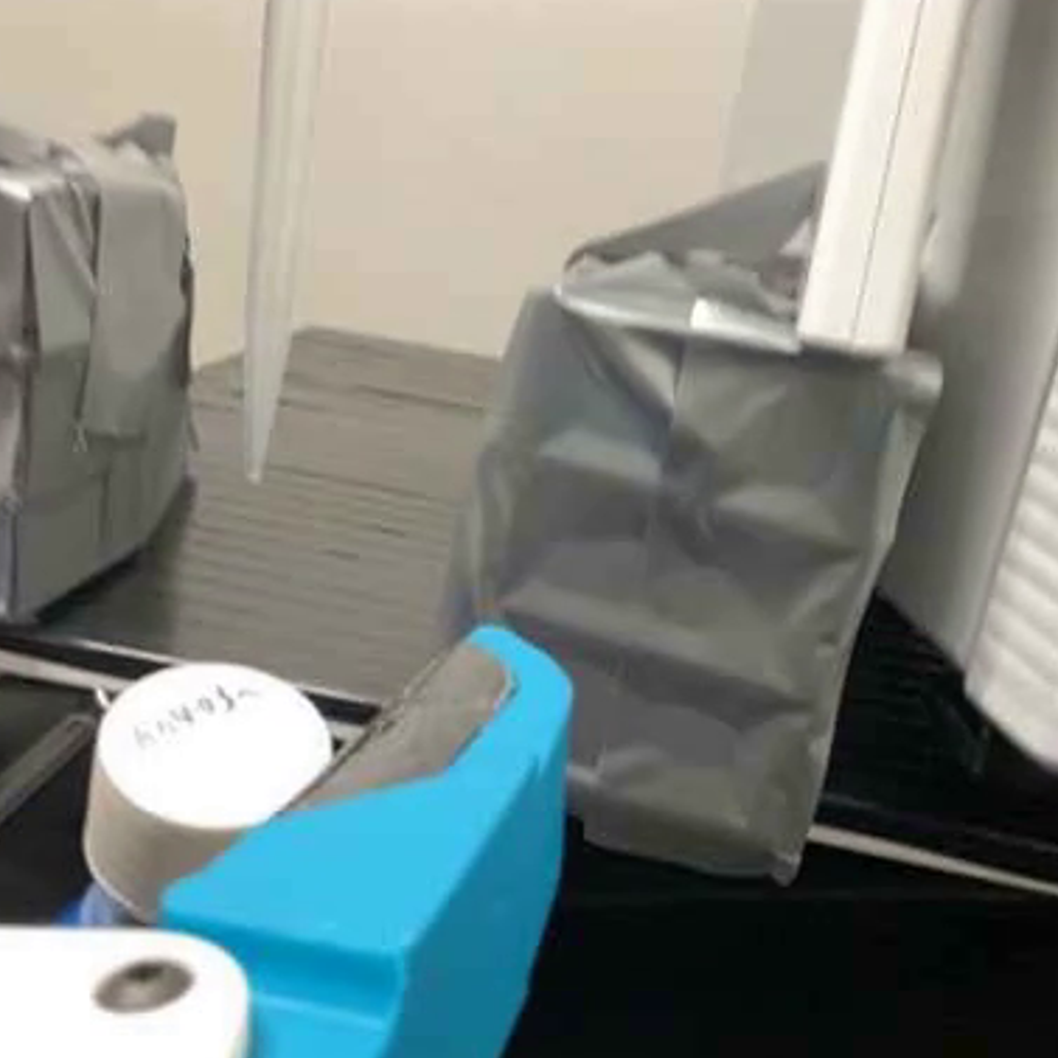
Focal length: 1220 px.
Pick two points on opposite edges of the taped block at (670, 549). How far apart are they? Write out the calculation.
Actual size: about 16.5 cm
Edges: (587, 834), (780, 174)
Size in pixels = sqrt((780 - 587)^2 + (834 - 174)^2) = 688 px
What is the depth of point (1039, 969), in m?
0.519
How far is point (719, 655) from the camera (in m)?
0.264
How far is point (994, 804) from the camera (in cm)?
31.2
